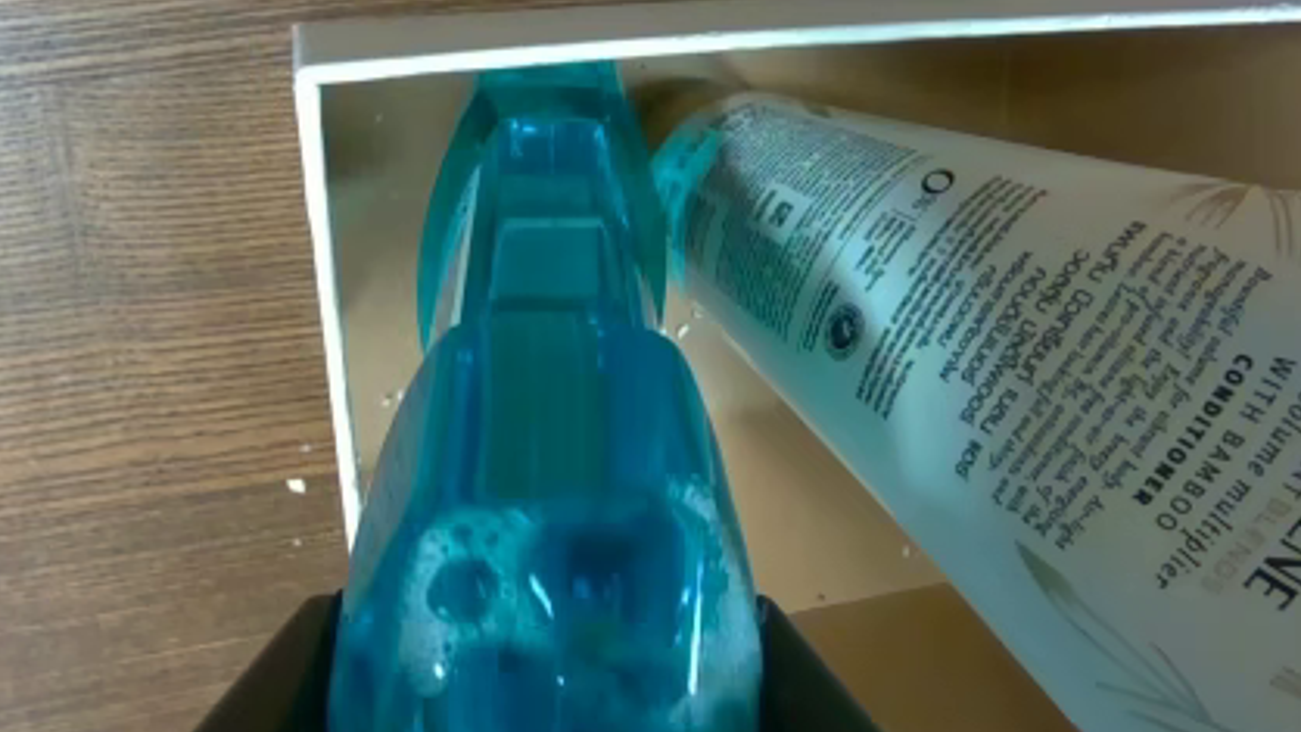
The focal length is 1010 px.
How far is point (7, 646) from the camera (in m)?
0.25
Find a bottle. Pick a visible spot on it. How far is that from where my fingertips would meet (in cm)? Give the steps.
Where the fingertips would meet: pixel (538, 646), depth ≈ 9.5 cm
Bottle: pixel (1165, 384), depth ≈ 10.8 cm
Forward = object depth − fingertip depth = 10.8 − 9.5 = 1.3 cm
Right of the fingertips ≈ 6.8 cm
Down from the fingertips ≈ -2.3 cm
Total distance = √(forward² + right² + down²) = √(1.3² + 6.8² + (-2.3)²) = 7.3 cm
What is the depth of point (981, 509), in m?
0.12
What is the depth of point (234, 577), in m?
0.26
